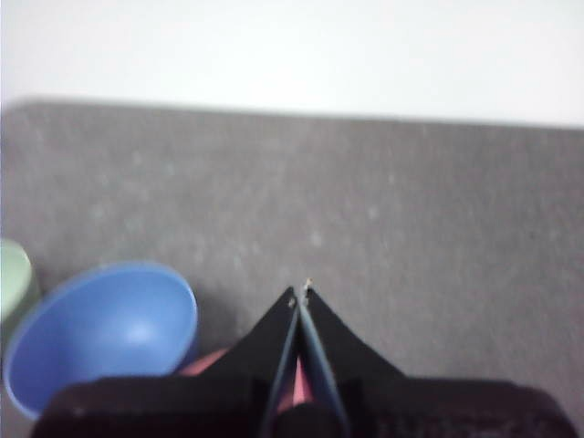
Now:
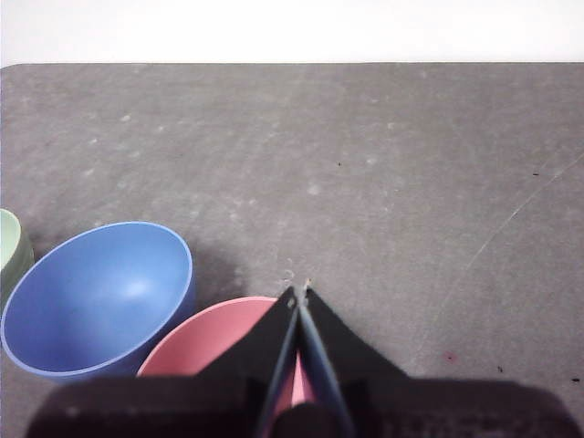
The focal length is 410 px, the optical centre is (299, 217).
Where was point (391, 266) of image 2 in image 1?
[391, 322]
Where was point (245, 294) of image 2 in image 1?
hidden
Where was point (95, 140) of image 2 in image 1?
[105, 178]
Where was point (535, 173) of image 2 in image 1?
[532, 234]
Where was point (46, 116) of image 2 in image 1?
[59, 152]
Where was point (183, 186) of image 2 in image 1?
[190, 230]
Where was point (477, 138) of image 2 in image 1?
[476, 196]
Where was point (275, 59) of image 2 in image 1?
[283, 108]
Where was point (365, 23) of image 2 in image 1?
[370, 80]
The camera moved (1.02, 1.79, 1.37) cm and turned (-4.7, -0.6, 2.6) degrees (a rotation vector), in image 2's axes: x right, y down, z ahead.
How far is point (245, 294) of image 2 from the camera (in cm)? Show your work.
In image 1: hidden, so can't triangulate
Depth by eye ≈ 39.5 cm
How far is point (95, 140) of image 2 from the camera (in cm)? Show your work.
In image 1: (105, 178)
Lens distortion: small
Without the rotation = (105, 178) rotated by (4.7, 0.6, -2.6) degrees = (106, 153)
Parallax in y = 153 − 140 = 13 px
Pixels from centre = 153 − 217 = -64 px
Depth = (focal length × move down − pixels from centre × move ahead) ÷ parallax = (410 × 1.79 − (-64) × 1.37) ÷ 13 = (733.9 − (-87.68)) ÷ 13 = 821.58 ÷ 13 = 63.2 cm
